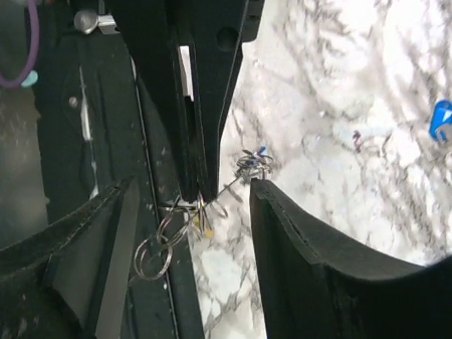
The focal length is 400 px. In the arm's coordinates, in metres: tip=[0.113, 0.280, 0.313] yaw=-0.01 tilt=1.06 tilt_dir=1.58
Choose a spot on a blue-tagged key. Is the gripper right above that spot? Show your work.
Blue-tagged key: pixel (444, 109)
Where the gripper would land: (197, 192)
Offset right in the picture ~ 0.264 m
Offset up in the picture ~ 0.103 m
Picture right, in the arm's axes = (cos(yaw), sin(yaw)) = (cos(-0.01), sin(-0.01)) = (1.000, -0.010)
Picture up, in the arm's axes = (-sin(yaw), cos(yaw)) = (0.010, 1.000)
Move = offset right * picture right + offset up * picture up = 0.264 * (1.000, -0.010) + 0.103 * (0.010, 1.000) = (0.265, 0.100) m
Goal = tip + move = (0.113, 0.280) + (0.265, 0.100) = (0.378, 0.380) m
Length of the move = sqrt(0.265**2 + 0.100**2) = 0.283 m
Lined up (within 0.02 m)? 0.283 >= 0.02, so no
